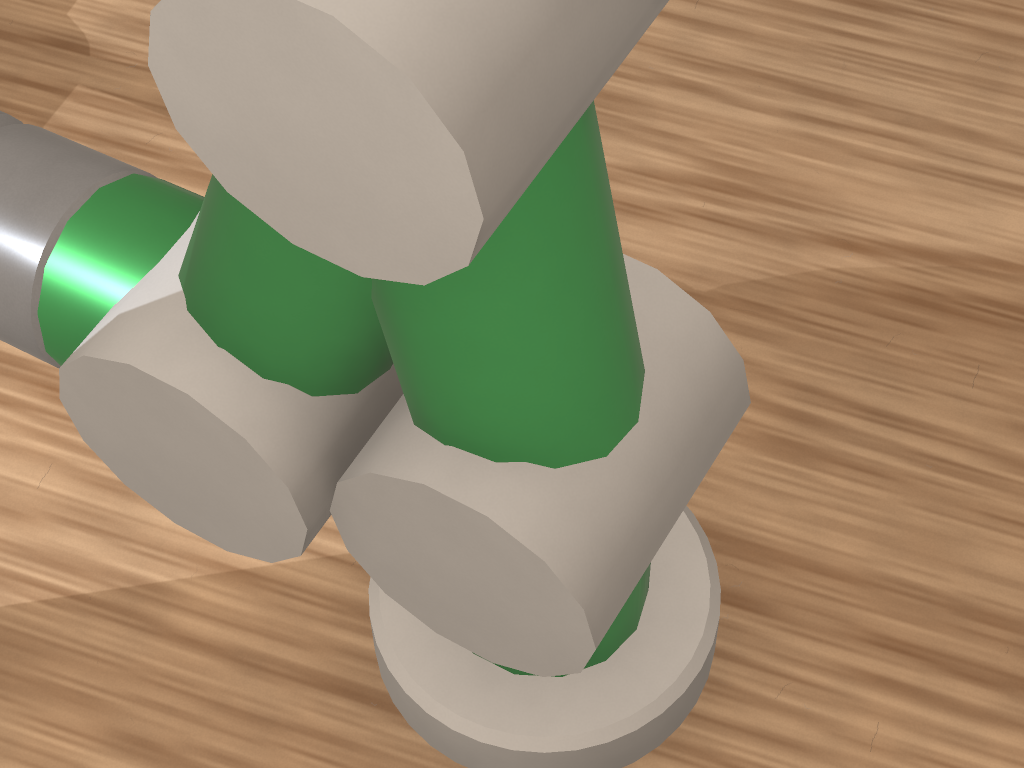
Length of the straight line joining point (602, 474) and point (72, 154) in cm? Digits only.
22.4
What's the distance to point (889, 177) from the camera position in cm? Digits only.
87.1
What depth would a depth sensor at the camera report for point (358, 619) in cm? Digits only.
75.4
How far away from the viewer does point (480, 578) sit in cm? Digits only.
61.8
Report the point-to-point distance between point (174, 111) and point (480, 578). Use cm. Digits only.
18.5
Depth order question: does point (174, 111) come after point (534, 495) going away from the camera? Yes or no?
No.
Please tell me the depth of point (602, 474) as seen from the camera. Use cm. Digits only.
60.3
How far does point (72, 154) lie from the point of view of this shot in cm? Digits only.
69.0
